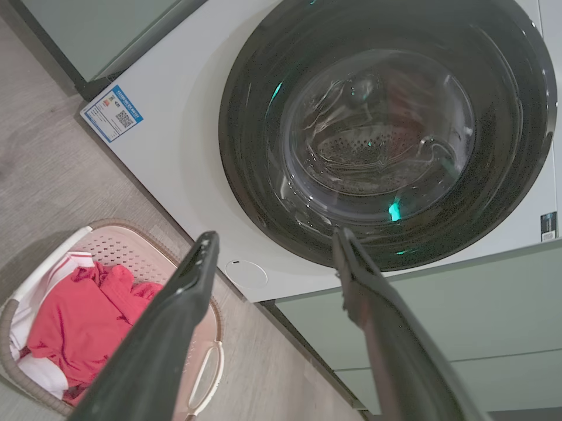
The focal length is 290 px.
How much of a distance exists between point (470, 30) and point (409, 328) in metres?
0.401

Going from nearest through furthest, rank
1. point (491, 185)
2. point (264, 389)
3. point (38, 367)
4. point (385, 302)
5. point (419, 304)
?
1. point (385, 302)
2. point (38, 367)
3. point (491, 185)
4. point (419, 304)
5. point (264, 389)

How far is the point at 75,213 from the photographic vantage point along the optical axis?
1.662 feet

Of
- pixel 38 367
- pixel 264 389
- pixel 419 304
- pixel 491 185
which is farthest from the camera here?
pixel 264 389

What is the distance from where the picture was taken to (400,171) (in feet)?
1.639

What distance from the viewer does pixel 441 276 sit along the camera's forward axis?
62.4cm

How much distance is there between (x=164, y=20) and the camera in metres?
0.409

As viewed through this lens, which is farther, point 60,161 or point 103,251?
point 60,161

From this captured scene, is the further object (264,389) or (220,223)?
(264,389)

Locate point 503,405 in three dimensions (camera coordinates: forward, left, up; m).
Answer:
(0.981, -0.789, -0.695)

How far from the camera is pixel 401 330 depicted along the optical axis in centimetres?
6.6

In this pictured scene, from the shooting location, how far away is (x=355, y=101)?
44.2cm

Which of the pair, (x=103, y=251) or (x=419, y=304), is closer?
(x=103, y=251)

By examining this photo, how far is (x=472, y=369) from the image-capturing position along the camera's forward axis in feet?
2.820

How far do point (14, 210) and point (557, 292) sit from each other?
103.8cm

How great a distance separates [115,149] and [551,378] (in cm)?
133.3

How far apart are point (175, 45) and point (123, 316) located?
43.0cm

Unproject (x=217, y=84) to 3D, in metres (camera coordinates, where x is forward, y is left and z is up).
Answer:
(0.440, 0.099, 0.197)

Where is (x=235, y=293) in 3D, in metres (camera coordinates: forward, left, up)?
(0.815, 0.127, -0.233)

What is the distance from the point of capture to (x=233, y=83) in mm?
409

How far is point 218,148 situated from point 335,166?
8.38 inches

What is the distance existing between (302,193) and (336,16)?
28.6 centimetres

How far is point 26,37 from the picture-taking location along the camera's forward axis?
514mm
